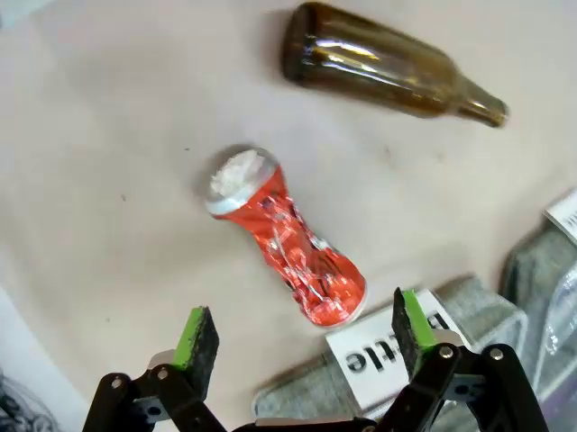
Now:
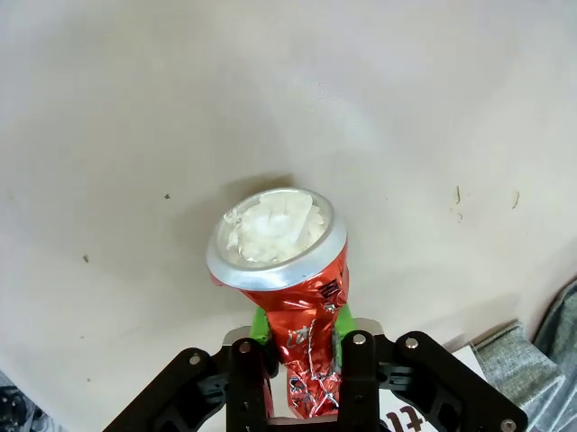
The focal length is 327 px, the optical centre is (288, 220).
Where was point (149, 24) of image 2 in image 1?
[175, 41]
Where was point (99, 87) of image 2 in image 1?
[142, 79]
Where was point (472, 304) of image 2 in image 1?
[423, 252]
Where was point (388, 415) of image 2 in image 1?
[364, 349]
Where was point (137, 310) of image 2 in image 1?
[155, 245]
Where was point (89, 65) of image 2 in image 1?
[136, 64]
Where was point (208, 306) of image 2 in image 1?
[210, 240]
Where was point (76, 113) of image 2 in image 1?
[125, 95]
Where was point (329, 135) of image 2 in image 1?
[288, 110]
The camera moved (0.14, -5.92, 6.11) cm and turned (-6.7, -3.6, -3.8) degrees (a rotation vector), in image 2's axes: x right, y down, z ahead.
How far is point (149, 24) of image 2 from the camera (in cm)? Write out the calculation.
In image 1: (175, 41)
Lens distortion: too large to triangulate
Depth by eye ~ 9.8 cm
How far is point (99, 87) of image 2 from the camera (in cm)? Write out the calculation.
In image 1: (142, 79)
Lens distortion: too large to triangulate
Depth by eye ~ 10.3 cm
